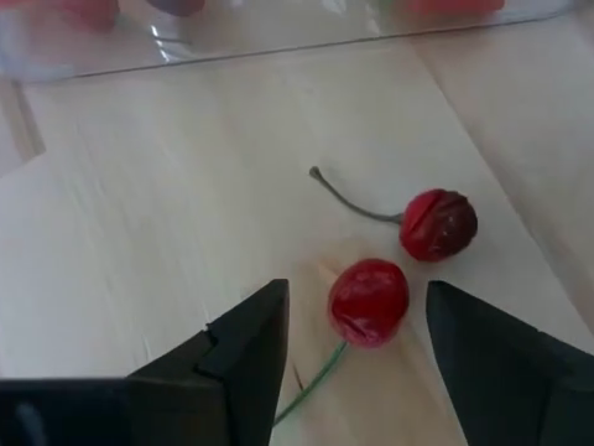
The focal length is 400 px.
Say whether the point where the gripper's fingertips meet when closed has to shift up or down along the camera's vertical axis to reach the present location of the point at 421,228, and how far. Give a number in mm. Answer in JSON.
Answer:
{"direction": "up", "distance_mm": 19}

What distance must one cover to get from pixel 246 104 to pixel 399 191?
6.0cm

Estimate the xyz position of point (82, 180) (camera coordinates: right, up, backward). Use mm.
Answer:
(-76, 15, -148)

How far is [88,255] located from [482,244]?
5.13 inches

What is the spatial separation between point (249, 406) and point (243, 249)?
0.222ft

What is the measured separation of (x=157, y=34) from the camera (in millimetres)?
151

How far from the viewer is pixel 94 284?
141 millimetres

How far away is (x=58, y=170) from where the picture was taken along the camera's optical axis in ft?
0.493

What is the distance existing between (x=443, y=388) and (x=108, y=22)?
166 millimetres

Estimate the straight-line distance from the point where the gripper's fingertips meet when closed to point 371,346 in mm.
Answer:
13

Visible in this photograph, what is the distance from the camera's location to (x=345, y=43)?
13.5 centimetres

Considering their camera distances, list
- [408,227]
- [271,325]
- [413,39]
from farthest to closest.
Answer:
[413,39] → [408,227] → [271,325]

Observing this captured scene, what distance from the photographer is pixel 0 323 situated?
0.478 feet

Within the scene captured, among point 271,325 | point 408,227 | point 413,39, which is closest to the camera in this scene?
point 271,325

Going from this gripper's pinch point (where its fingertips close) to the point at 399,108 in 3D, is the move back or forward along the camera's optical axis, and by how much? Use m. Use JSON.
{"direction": "forward", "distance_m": 0.020}

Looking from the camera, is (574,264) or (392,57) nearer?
(574,264)

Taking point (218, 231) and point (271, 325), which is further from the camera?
point (218, 231)

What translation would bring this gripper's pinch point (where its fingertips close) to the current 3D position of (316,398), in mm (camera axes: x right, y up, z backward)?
(-11, -33, -12)

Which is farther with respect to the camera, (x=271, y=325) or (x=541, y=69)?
(x=541, y=69)

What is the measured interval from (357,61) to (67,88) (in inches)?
4.26

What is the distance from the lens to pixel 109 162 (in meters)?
0.147

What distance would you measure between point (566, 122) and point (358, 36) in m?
0.072

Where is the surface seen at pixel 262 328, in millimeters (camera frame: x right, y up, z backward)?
(-6, -20, -76)

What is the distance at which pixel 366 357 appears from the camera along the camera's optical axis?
0.390ft

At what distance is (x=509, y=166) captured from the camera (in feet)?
0.389

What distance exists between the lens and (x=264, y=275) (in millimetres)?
129

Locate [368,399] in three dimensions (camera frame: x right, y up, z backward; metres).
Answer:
(0.021, -0.052, -0.117)
